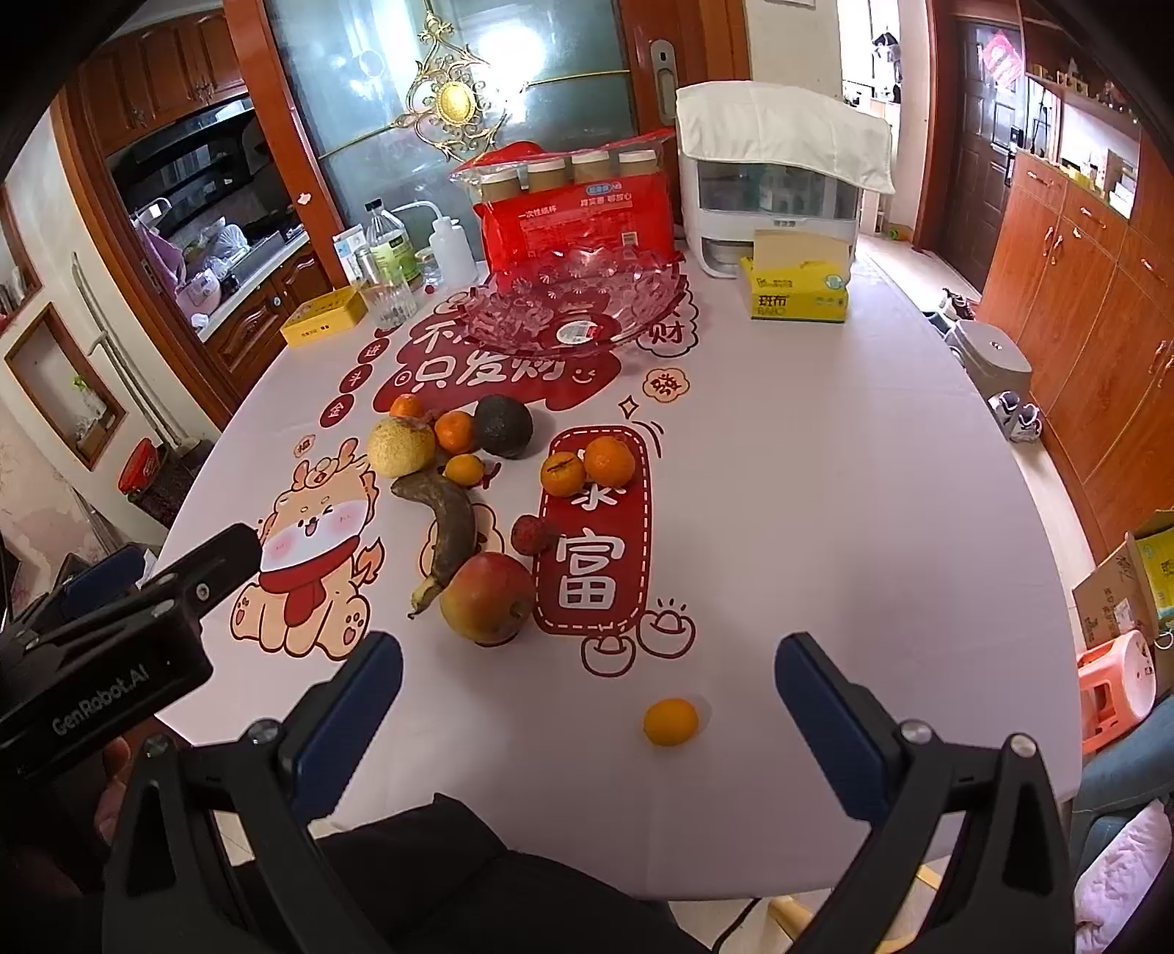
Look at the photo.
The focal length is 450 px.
Is the red apple near 486,601's width under 1 inch? Write 1 for yes and 0 for no.
Answer: 0
Of the red apple near 486,601 and the avocado, which has the smaller depth?
Answer: the red apple
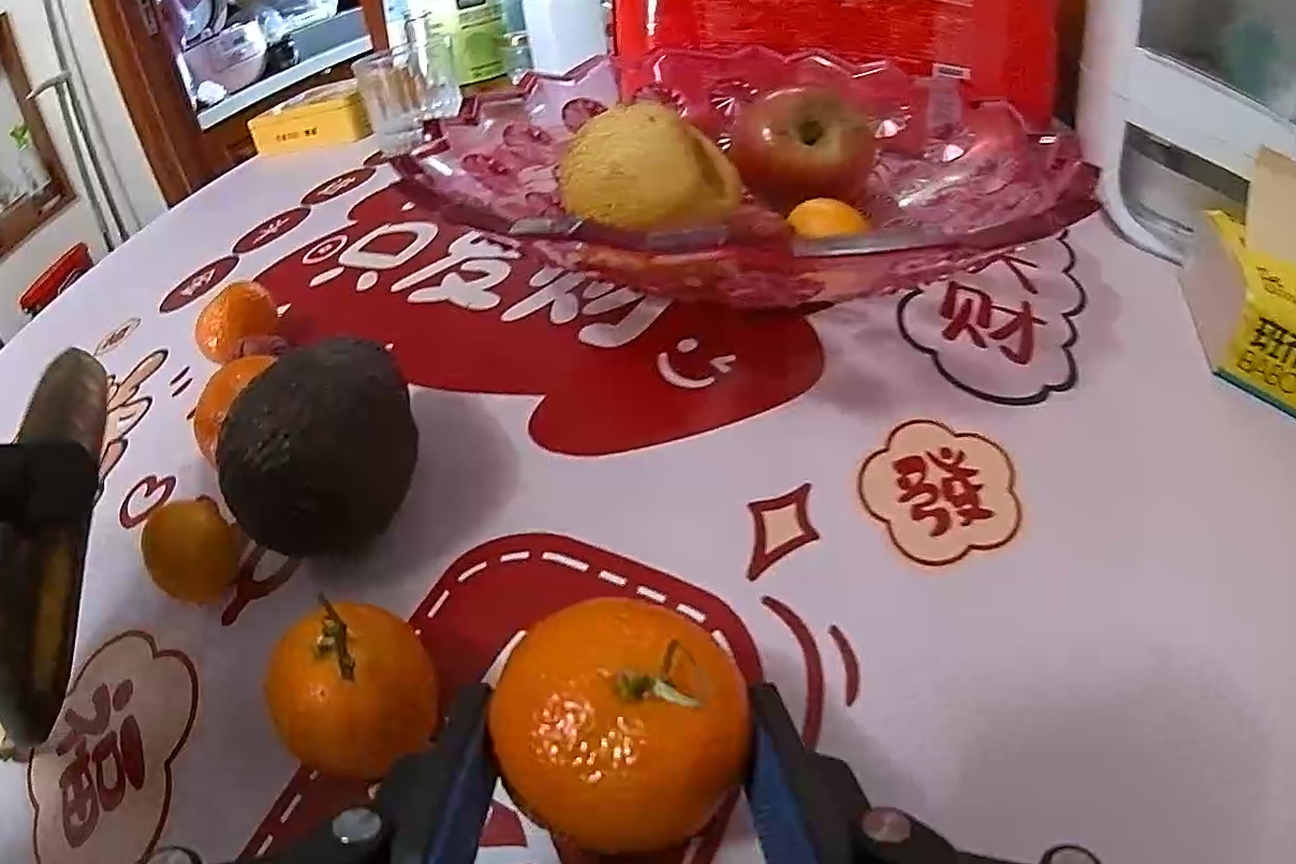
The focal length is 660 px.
Of the small orange fruit near 618,721 and the dark avocado, which has the smaller depth?
Answer: the small orange fruit
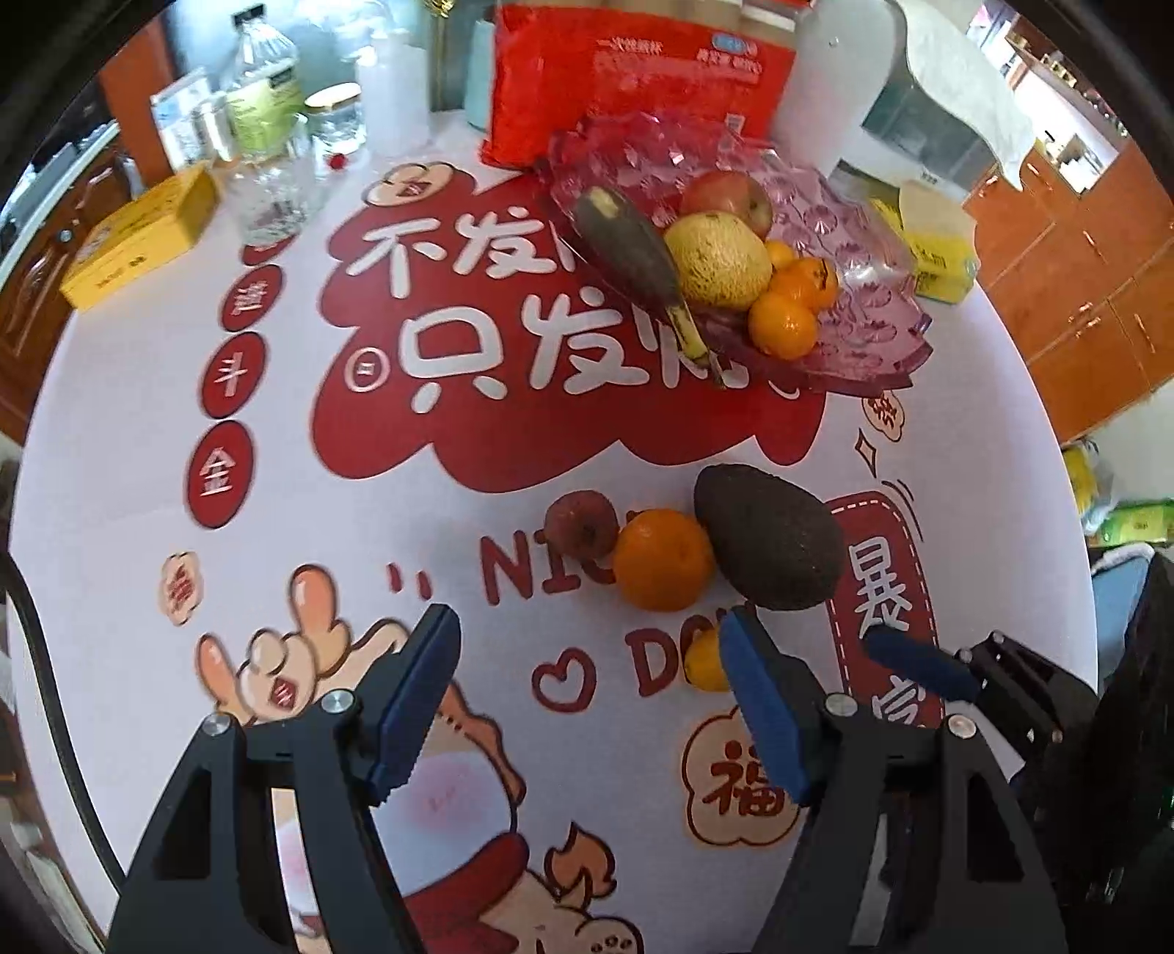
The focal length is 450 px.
Of the orange near 662,558 and the small red apple near 719,190, which has the smaller depth?
Answer: the orange
